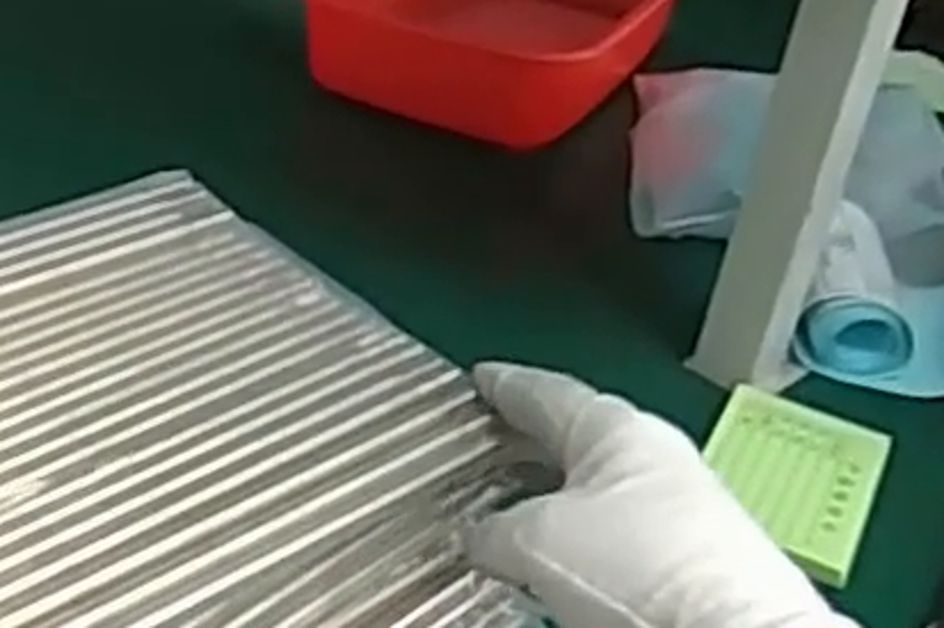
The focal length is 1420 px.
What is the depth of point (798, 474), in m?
0.58
